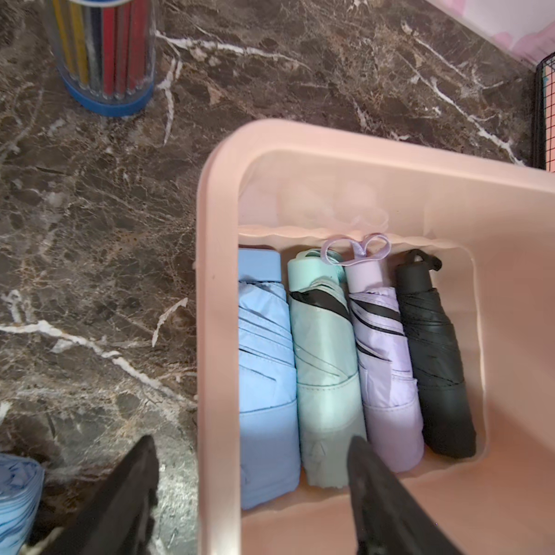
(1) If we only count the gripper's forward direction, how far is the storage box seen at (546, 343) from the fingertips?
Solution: Roughly 12.8 cm
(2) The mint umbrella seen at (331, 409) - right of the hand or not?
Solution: Yes
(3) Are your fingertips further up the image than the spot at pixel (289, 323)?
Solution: No
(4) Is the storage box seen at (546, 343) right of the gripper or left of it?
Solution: Right
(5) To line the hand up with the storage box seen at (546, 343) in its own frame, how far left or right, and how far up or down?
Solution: 22.6 cm to the right; 6.2 cm down
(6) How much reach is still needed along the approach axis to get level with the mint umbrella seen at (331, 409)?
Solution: Roughly 9.2 cm
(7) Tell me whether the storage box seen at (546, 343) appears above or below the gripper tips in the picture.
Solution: Above
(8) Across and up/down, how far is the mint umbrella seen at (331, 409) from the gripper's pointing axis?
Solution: 5.6 cm to the right; 8.7 cm down
